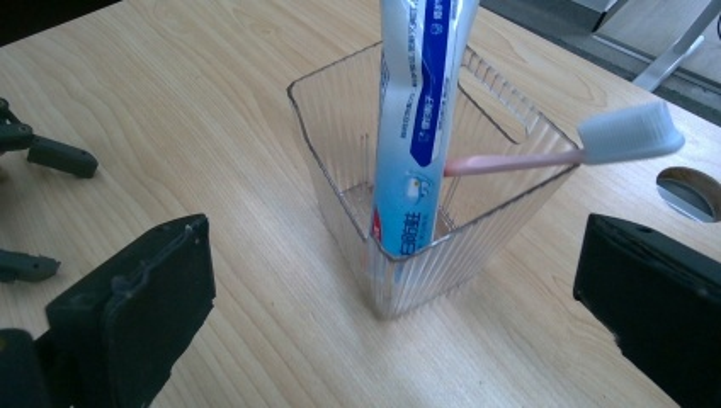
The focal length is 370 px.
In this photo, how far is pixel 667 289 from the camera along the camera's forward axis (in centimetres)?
6.4

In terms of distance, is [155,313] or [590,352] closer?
[155,313]

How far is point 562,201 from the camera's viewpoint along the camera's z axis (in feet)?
0.889

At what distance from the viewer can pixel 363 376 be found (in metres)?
0.210

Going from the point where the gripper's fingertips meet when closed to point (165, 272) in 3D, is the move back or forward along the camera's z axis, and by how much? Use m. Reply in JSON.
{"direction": "back", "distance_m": 0.046}

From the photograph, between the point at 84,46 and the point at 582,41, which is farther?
the point at 582,41

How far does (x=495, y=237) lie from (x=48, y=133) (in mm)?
367

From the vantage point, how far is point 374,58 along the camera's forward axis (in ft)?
0.654

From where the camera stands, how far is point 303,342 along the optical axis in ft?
0.723

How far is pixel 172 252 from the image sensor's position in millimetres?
68

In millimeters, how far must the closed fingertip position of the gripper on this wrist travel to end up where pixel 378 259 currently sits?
40

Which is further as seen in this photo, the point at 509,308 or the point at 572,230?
the point at 572,230

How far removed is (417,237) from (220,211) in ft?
0.505

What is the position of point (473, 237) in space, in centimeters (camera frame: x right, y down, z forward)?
(4.9, 1.4, 15.8)

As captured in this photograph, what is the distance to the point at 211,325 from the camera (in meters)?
0.226

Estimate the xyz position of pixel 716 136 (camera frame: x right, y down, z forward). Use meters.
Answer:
(0.293, -0.055, 0.302)

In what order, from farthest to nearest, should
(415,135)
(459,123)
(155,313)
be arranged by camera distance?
(459,123), (415,135), (155,313)

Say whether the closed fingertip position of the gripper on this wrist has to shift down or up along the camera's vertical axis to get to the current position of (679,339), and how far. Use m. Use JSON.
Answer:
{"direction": "down", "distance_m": 0.017}

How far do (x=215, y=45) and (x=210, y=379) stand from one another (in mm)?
316

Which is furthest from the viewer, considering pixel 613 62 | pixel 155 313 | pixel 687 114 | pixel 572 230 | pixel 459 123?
pixel 613 62

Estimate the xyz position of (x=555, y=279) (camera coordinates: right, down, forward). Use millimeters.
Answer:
(127, 49, 239)

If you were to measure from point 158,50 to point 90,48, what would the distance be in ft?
0.238

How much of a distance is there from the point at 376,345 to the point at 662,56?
1.539 m

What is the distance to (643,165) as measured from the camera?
11.33 inches

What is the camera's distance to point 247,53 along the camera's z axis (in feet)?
1.203

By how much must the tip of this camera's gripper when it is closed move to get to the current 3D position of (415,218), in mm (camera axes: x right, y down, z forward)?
(19, 1, 74)

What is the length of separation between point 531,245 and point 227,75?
30.2cm
